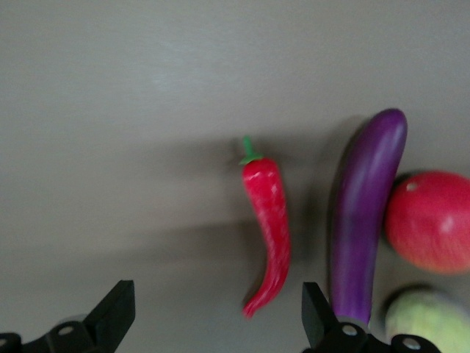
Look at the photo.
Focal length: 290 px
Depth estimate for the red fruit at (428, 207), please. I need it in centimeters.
21.7 cm.
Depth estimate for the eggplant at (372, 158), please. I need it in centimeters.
22.4 cm.
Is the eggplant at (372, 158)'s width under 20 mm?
No.
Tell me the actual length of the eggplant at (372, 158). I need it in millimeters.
186 mm.
